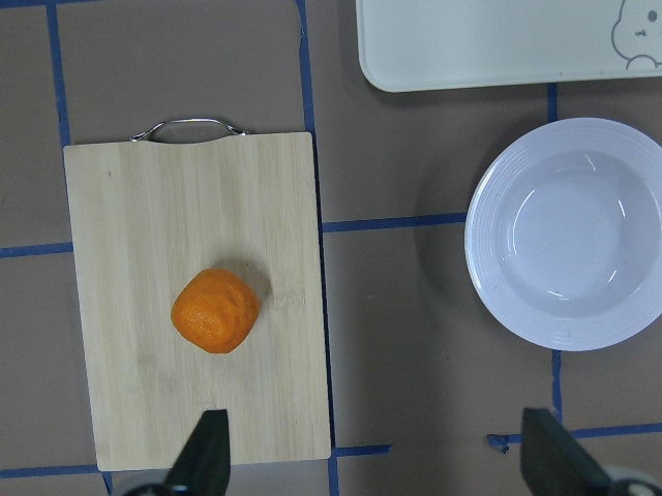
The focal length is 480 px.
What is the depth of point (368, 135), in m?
0.472
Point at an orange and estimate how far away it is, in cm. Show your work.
Pixel: (215, 309)
Edges: (194, 343), (238, 277)
Apparent span = sqrt((238 - 194)^2 + (343 - 277)^2) = 79 px
Actual span: about 7.1 cm
Distance from the camera = focal length * actual span / apparent span = 480 * 7.1 / 79 = 43.1 cm
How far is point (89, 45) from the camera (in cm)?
46.0
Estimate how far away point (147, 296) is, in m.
0.471
